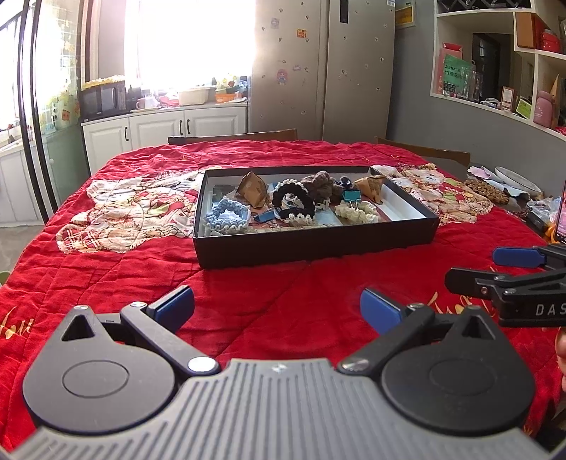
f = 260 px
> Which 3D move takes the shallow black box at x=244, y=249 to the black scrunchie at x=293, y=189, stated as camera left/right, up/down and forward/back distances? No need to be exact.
right 6 cm, up 8 cm, forward 10 cm
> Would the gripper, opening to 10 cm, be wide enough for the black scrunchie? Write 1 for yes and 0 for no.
1
